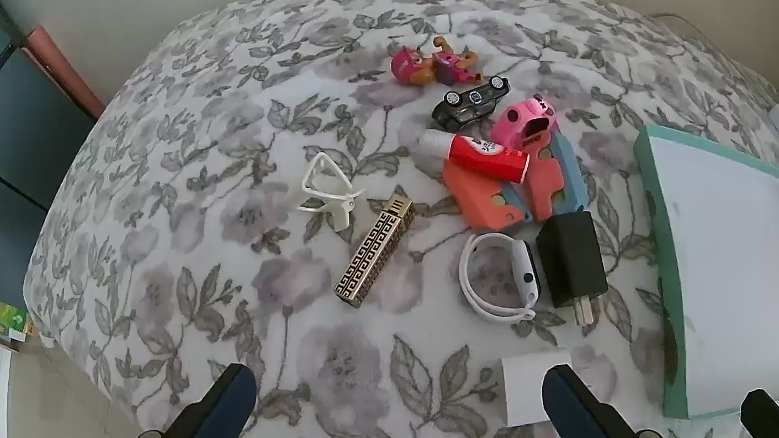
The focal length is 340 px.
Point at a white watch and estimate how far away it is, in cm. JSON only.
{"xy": [523, 263], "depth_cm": 18.7}
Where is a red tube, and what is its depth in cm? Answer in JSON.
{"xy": [488, 158], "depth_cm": 20.4}
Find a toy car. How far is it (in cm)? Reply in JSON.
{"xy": [476, 103], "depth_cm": 23.9}
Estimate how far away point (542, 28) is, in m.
0.298
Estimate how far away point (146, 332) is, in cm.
24.6
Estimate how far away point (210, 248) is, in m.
0.262
